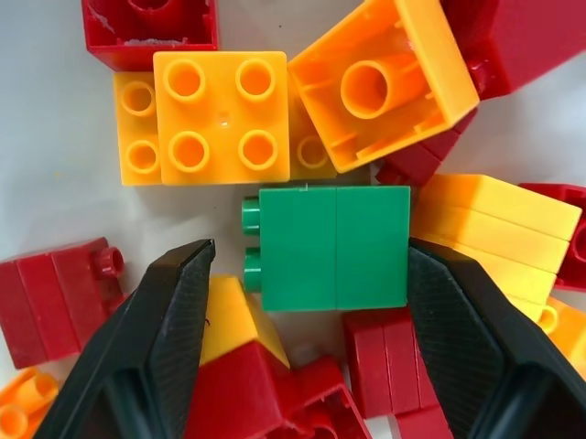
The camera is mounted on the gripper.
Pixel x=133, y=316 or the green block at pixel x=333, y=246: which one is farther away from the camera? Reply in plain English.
That would be the green block at pixel x=333, y=246.
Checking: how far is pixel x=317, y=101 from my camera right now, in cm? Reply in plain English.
The depth is 8.9 cm.
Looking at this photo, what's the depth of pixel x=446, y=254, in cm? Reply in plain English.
Estimated at 8.3 cm.
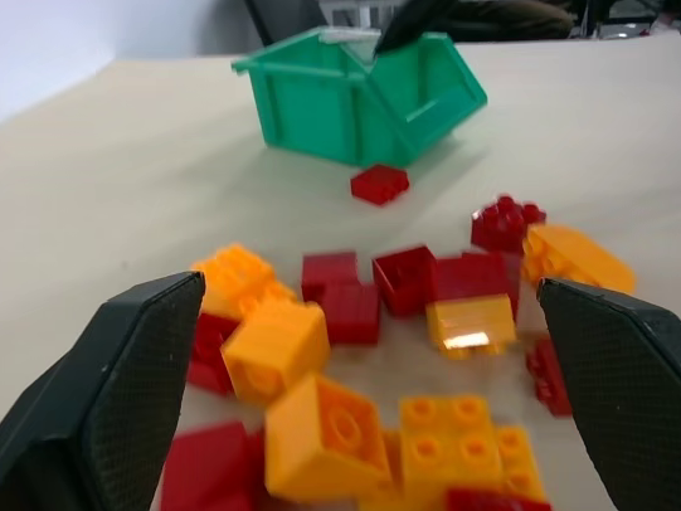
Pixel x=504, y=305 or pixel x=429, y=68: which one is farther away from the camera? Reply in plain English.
That would be pixel x=429, y=68.
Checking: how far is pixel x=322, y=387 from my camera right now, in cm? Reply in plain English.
The depth is 17.5 cm.
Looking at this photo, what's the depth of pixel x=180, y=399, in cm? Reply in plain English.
Estimated at 8.8 cm.
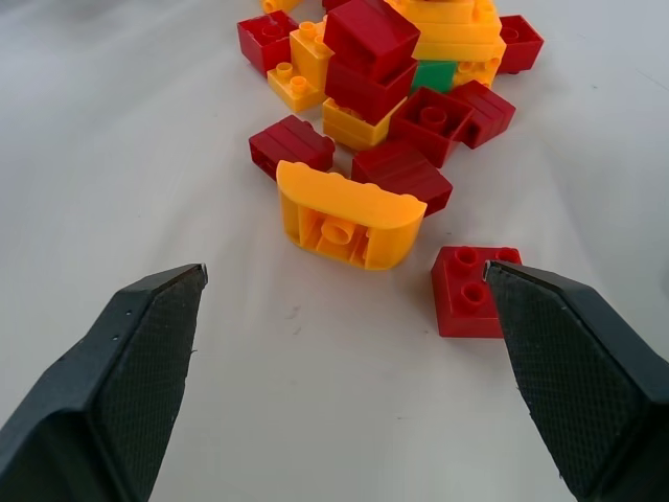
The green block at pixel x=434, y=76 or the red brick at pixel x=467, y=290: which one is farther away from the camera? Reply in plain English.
That would be the green block.
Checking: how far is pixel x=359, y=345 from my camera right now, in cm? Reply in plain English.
The depth is 15.4 cm.
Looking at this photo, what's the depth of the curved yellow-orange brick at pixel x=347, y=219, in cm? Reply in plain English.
Estimated at 14.9 cm.
